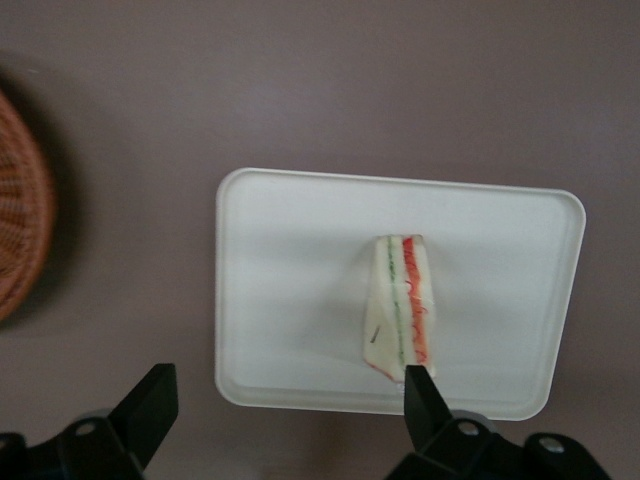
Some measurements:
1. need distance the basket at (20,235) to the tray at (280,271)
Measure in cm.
about 26.2 centimeters
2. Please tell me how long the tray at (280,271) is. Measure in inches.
about 15.0 inches
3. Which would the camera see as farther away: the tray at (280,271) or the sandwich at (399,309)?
the tray
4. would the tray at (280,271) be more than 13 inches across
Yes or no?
no
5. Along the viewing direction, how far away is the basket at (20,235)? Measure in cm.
about 38.5 centimeters
